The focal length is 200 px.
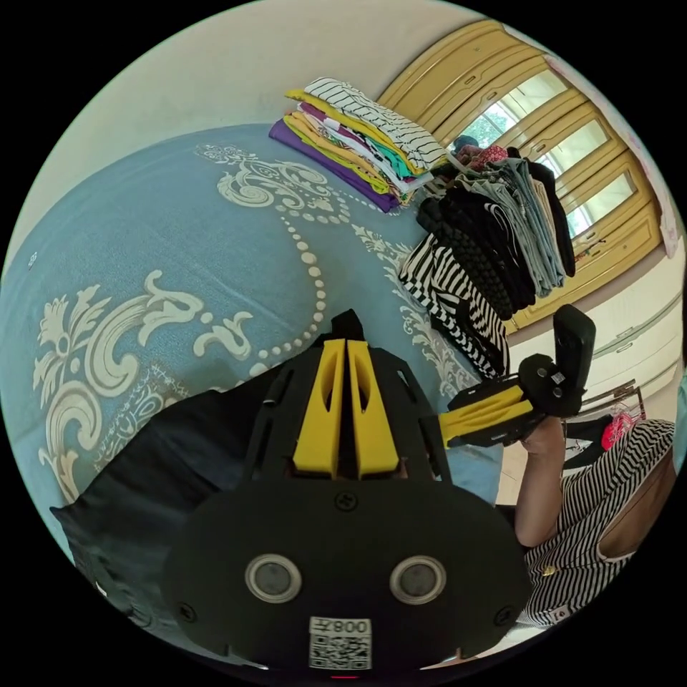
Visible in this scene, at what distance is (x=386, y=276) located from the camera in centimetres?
27.4

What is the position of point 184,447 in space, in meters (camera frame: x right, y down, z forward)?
(-0.105, 0.064, 0.095)

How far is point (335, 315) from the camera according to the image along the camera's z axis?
0.678 ft

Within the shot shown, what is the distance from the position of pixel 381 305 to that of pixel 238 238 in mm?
184

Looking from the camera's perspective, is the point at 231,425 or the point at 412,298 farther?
the point at 412,298

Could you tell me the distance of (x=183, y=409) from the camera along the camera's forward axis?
0.103 m

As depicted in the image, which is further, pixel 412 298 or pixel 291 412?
pixel 412 298

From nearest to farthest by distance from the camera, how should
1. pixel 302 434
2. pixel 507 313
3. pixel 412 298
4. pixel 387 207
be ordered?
1. pixel 302 434
2. pixel 412 298
3. pixel 387 207
4. pixel 507 313

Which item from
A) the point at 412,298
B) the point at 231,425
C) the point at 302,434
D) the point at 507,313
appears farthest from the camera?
the point at 507,313

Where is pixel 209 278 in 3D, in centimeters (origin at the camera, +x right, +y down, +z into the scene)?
(-12.6, -6.4, 15.2)

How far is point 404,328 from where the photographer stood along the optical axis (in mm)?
252

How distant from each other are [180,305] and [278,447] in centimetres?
15.1

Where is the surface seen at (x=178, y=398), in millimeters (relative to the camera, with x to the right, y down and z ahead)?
(-123, 36, 113)

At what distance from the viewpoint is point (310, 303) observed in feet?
0.647

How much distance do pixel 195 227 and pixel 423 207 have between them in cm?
56.0

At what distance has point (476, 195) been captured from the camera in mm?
333

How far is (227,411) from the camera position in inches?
4.74

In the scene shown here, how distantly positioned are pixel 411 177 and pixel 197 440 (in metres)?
0.557

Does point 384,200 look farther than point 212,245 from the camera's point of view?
Yes

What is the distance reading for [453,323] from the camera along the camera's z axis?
0.914 ft

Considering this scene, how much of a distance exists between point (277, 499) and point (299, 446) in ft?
0.069

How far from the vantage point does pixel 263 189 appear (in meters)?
0.224

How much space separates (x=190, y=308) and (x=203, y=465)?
12.3 centimetres
